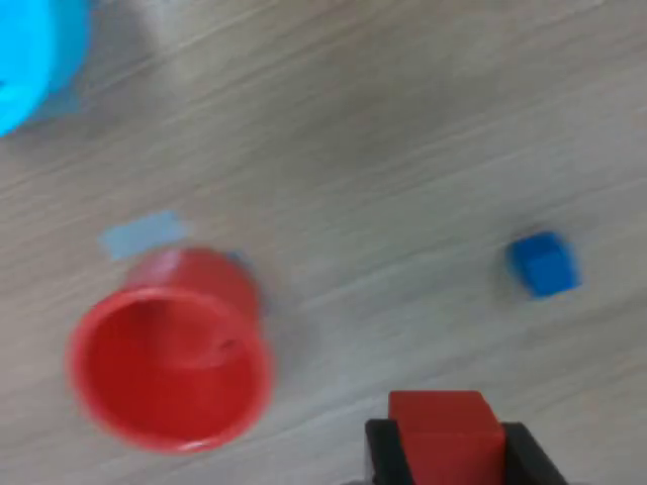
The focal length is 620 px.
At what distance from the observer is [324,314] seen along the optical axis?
369 mm

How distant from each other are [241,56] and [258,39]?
1.2 cm

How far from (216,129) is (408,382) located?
0.639ft

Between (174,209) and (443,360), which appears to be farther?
(443,360)

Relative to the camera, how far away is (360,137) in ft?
1.079

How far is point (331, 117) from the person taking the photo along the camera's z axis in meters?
0.324

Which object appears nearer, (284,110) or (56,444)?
(284,110)

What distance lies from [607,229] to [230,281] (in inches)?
8.40

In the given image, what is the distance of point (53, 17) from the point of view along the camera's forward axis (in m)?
0.239

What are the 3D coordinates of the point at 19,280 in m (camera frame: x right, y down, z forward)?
(-0.172, 0.020, 0.355)

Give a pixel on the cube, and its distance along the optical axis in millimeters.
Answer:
(445, 432), 146 millimeters

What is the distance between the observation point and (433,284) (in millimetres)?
364

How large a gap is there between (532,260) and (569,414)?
13.2 centimetres

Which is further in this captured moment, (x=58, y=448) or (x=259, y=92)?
(x=58, y=448)

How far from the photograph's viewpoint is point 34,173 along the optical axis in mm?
331

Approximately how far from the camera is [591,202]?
34.7 cm

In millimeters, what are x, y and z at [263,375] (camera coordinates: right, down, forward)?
(-28, 63, 298)

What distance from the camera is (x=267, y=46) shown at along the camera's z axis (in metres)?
0.310
